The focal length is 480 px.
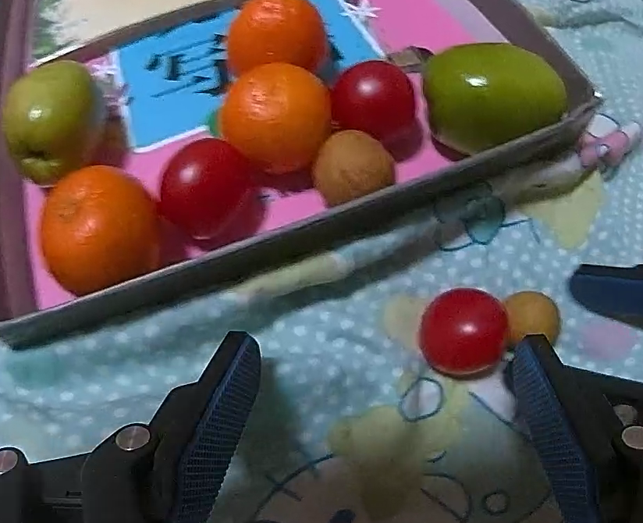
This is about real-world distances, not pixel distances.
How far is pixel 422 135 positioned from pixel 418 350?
80mm

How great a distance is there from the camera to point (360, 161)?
144 millimetres

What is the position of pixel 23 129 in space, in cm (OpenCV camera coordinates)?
(-10.2, -4.0, 13.5)

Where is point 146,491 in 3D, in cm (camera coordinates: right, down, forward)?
(-3.1, 3.9, 7.1)

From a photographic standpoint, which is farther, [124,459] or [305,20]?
[305,20]

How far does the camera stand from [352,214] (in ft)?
0.43

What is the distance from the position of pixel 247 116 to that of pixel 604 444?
0.430ft

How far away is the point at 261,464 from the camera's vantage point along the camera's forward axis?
13.0cm

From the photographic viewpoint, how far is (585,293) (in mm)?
156

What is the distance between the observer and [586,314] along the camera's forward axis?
15.9 cm

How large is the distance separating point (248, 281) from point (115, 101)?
10.7cm

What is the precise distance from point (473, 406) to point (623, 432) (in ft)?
0.25

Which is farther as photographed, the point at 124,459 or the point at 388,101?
the point at 388,101

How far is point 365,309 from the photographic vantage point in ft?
0.50

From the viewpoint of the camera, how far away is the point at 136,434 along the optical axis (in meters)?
0.08

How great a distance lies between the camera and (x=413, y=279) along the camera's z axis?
161 mm

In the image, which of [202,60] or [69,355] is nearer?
[69,355]
